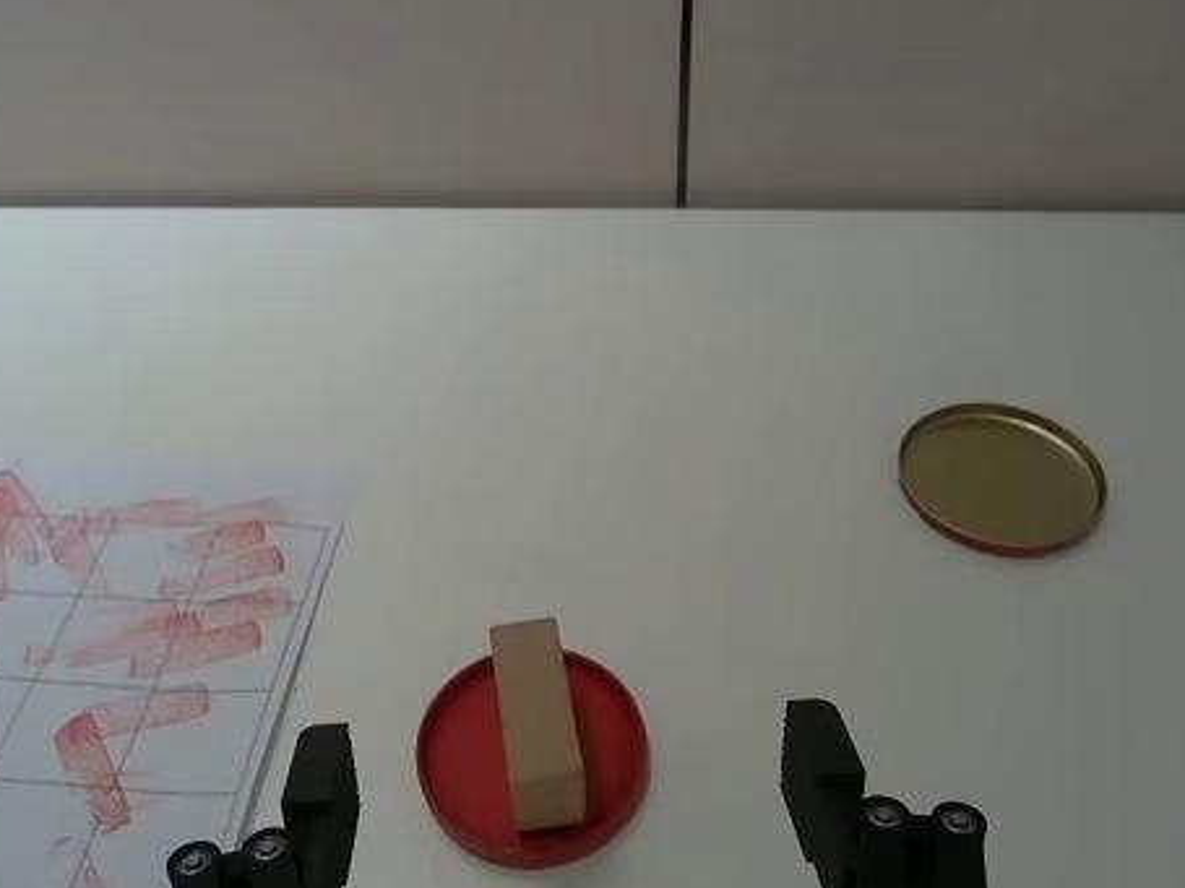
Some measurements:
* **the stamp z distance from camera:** 25 cm
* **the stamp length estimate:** 5 cm
